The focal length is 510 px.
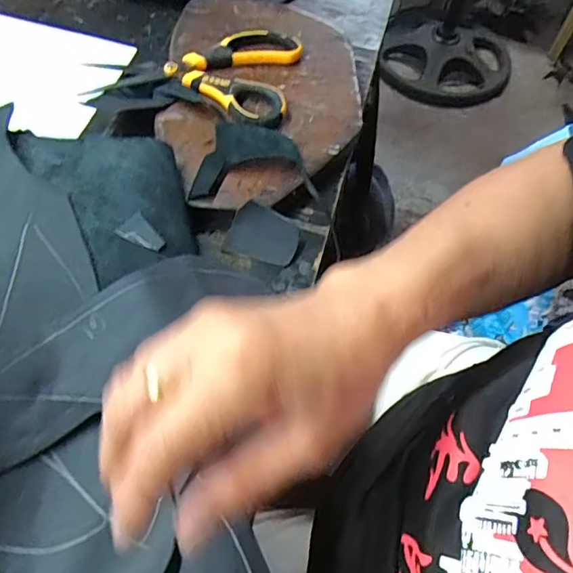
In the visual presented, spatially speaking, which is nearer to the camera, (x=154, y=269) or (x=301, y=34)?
(x=154, y=269)

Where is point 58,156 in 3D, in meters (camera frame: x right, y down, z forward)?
(-0.163, -0.093, 0.367)

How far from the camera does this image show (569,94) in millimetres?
1564

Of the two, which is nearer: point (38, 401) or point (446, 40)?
point (38, 401)

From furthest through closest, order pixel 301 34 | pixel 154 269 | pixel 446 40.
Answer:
pixel 446 40
pixel 301 34
pixel 154 269

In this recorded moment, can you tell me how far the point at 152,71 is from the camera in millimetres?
456

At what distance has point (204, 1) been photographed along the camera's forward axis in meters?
0.520

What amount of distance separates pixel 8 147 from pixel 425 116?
56.30 inches

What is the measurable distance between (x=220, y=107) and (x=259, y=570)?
0.352 metres

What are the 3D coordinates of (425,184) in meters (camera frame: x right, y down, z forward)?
(0.381, -0.279, 1.405)

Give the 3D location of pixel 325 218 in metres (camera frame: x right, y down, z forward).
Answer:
(0.031, -0.055, 0.411)

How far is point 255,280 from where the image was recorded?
0.372m

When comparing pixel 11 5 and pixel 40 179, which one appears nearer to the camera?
pixel 40 179

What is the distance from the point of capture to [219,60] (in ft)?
1.521

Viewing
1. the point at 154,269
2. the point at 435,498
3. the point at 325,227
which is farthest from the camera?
the point at 325,227

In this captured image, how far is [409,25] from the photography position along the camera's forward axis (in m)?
1.700

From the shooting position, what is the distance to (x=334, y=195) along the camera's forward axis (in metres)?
0.427

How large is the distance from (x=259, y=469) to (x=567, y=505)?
116 millimetres

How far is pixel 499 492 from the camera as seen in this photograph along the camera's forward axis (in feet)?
0.726

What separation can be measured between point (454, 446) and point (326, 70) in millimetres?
362

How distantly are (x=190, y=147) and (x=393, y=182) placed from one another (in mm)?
1058

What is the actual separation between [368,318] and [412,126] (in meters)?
1.479

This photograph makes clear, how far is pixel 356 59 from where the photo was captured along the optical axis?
51.6cm
